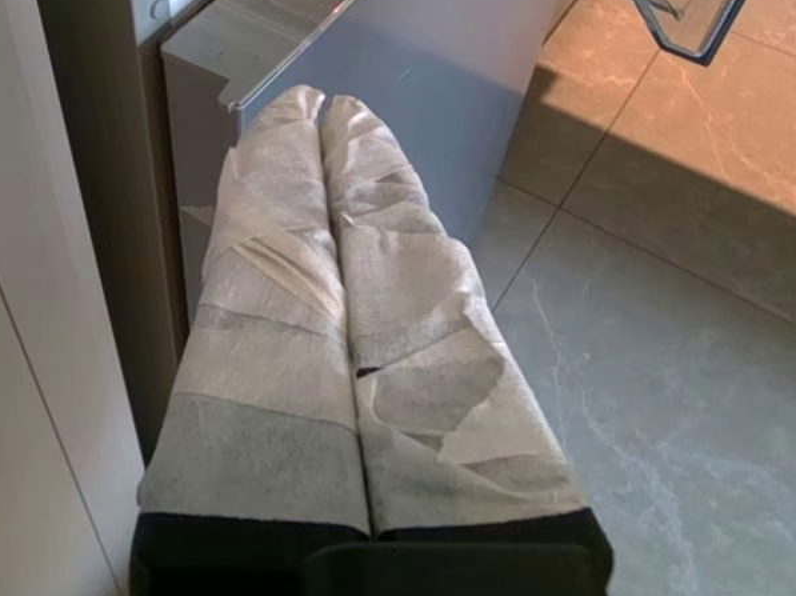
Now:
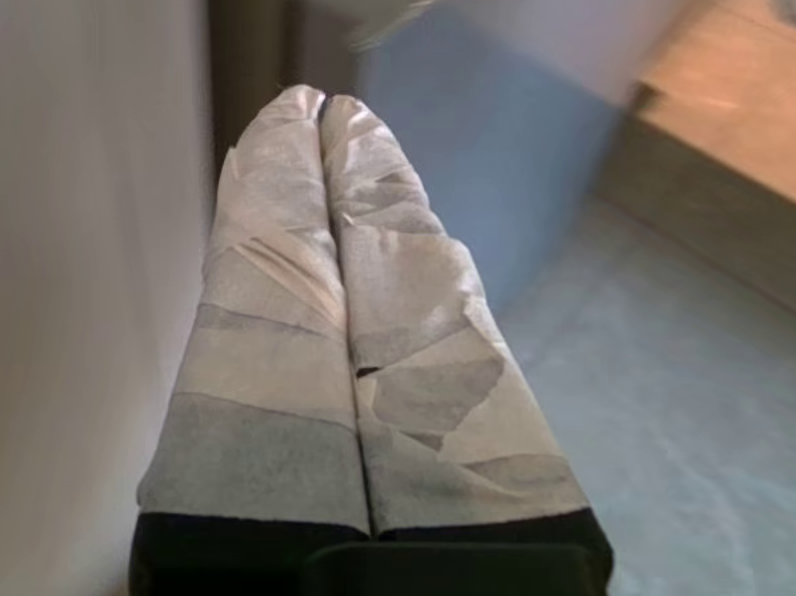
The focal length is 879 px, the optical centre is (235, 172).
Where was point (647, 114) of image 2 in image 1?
[548, 97]
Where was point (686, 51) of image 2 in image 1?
[578, 30]
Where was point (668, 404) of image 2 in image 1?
[595, 387]
